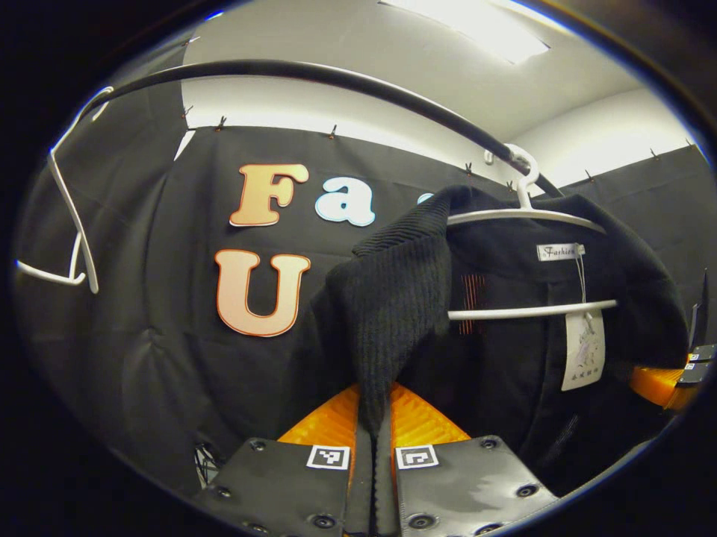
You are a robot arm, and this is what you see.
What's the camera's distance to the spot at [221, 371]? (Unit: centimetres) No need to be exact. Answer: Looks like 62 centimetres.
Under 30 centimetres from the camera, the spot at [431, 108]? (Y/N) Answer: Y
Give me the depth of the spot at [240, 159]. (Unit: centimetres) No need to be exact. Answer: I'd say 73 centimetres.
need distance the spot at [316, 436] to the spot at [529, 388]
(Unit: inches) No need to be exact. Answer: They're about 7 inches apart.
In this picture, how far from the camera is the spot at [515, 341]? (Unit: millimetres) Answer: Roughly 157 millimetres from the viewpoint.
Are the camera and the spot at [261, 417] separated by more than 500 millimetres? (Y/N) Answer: Y
